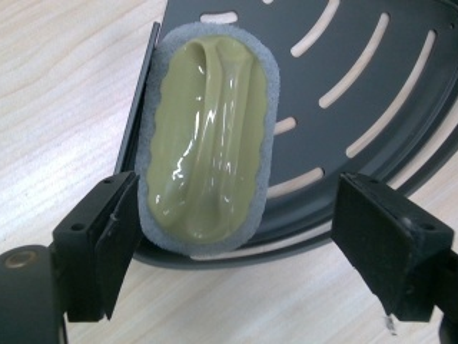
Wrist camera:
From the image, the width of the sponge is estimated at 7.8 cm.
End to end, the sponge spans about 13.5 cm.
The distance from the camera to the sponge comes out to 16.2 cm.
